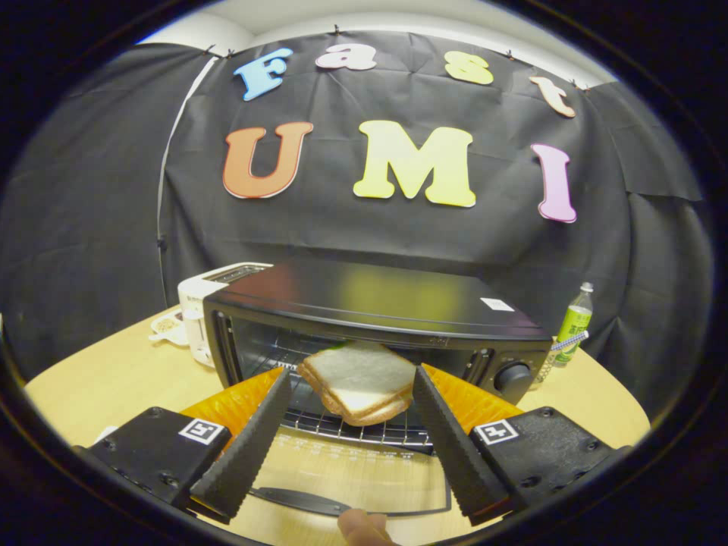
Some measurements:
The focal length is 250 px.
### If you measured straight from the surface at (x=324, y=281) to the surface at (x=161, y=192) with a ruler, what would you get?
Approx. 88.8 centimeters.

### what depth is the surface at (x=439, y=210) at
Approx. 63.8 centimeters.

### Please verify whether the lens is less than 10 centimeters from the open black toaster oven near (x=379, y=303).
No.

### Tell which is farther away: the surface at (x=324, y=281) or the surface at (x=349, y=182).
The surface at (x=349, y=182).

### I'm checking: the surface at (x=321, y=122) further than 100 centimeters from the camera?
No.

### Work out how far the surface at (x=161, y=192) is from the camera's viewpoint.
Approx. 65.7 centimeters.

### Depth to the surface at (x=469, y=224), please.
Approx. 62.9 centimeters.

